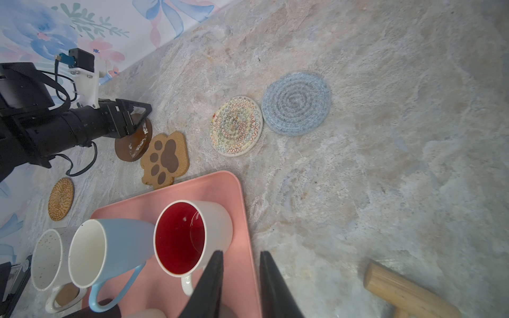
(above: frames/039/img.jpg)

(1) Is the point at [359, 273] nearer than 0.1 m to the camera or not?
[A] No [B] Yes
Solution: [A]
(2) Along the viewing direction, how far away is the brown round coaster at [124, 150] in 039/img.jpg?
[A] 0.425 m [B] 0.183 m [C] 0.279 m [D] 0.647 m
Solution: [A]
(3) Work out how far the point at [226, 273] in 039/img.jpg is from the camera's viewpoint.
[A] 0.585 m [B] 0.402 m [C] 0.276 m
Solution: [C]
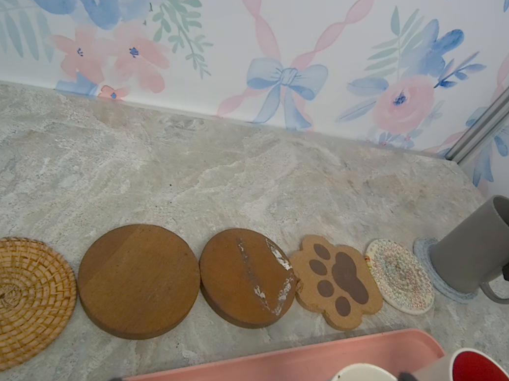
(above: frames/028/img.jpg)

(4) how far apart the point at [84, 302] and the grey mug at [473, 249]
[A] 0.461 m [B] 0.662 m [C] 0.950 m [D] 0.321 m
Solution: [A]
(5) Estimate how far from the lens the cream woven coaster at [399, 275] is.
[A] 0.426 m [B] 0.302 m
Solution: [A]
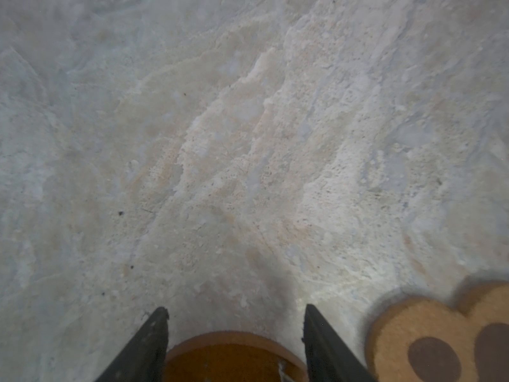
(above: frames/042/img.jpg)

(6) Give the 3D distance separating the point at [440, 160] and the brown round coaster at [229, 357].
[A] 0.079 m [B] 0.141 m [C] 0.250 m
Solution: [B]
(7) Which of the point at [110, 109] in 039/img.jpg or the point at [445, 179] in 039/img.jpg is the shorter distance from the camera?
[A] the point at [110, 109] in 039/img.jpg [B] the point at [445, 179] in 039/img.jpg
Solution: [B]
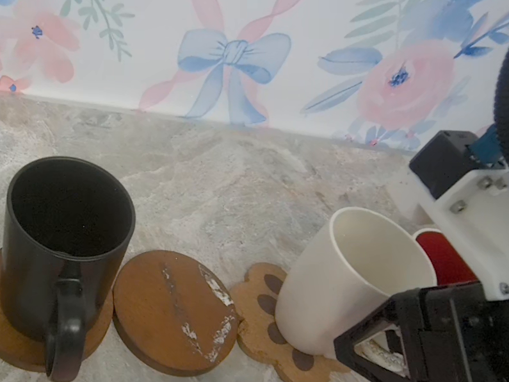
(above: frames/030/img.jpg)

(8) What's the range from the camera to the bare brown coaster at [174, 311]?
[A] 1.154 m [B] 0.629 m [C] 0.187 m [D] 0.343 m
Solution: [D]
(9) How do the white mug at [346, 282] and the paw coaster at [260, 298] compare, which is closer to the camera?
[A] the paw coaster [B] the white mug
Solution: [B]
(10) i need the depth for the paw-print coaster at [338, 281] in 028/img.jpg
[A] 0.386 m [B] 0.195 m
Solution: [A]
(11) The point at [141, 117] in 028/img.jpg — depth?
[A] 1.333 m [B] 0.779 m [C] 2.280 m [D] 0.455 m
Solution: [D]
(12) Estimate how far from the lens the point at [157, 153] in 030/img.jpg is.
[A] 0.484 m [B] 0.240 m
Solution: [A]
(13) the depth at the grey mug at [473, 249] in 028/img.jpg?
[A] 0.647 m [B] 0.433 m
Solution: [B]
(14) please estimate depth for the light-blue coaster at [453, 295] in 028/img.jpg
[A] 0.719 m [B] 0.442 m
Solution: [B]
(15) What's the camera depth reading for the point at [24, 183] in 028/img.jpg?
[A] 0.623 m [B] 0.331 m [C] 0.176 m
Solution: [B]
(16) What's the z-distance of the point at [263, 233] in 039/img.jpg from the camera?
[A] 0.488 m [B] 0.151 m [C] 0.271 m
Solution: [C]
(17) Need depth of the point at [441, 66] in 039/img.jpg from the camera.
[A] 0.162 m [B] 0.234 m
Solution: [B]
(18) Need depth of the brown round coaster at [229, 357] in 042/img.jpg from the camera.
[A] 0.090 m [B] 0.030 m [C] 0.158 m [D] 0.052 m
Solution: [A]
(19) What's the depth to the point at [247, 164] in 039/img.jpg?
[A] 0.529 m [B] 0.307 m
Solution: [B]
